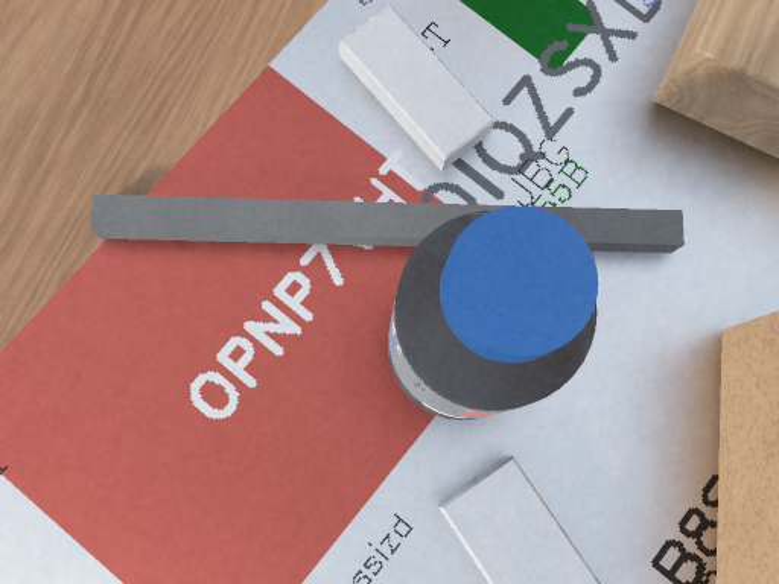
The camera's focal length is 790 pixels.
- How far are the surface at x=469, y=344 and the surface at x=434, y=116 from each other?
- 5 inches
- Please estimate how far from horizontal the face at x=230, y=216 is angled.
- 0°
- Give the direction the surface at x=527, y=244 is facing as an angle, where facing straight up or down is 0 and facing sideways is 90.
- 0°
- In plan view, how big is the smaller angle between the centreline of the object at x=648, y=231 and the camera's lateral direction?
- 1°
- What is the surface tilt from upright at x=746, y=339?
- 0°
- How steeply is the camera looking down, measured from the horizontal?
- 79°
